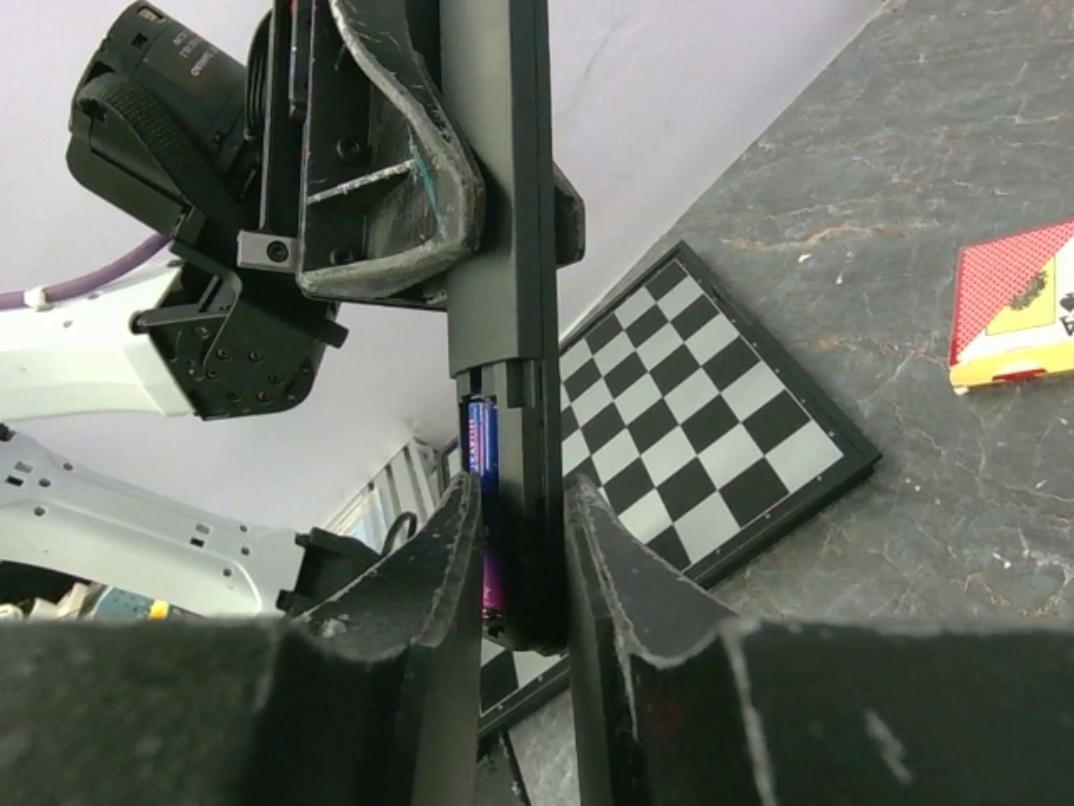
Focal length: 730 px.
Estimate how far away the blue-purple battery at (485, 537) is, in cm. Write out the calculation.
Real span ≈ 4.2 cm
Endpoints: (480, 400), (489, 618)
Apparent span = √((489 − 480)² + (618 − 400)²) = 218 px
Distance = focal length × real span ÷ apparent span = 730 × 4.2 ÷ 218 = 14.1 cm
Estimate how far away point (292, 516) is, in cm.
82.6
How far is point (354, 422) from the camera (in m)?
0.799
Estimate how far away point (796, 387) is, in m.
0.455
